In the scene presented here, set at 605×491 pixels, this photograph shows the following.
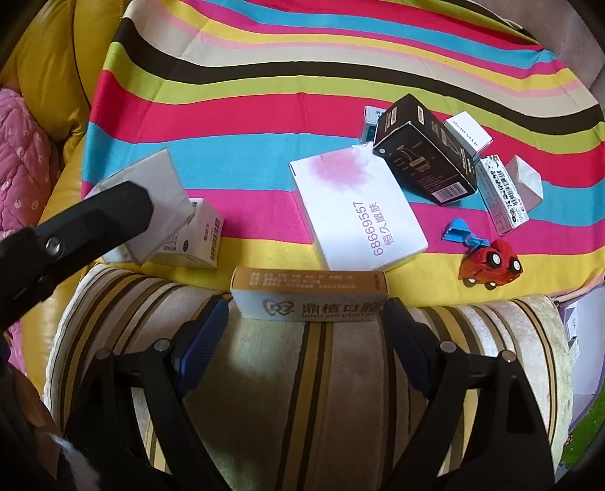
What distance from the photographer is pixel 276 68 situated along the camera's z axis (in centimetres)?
25.4

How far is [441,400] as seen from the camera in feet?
0.150

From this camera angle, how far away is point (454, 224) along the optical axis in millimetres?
156

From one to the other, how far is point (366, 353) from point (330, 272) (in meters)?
0.048

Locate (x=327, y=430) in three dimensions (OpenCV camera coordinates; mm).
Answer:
(9, 86, 75)

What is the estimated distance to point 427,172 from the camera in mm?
150

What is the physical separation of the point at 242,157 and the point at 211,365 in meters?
0.173

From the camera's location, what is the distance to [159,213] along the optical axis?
0.252ft

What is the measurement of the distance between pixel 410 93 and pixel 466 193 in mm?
168

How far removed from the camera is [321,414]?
0.081m

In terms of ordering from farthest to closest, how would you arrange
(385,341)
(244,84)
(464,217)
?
(244,84)
(464,217)
(385,341)

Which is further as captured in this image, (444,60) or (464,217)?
(444,60)

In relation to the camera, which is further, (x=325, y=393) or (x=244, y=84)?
(x=244, y=84)

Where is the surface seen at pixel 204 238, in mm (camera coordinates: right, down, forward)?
(-68, 3, 145)

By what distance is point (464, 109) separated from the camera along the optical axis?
22.7 centimetres

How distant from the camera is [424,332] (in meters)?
0.079

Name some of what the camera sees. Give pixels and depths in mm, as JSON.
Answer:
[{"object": "pink flower", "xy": [340, 169], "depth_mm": 152}, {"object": "red toy car", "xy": [489, 263], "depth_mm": 125}, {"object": "striped beige cushion", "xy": [303, 378], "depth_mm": 96}, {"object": "black box", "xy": [424, 150], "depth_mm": 133}]

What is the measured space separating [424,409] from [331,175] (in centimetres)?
14.9
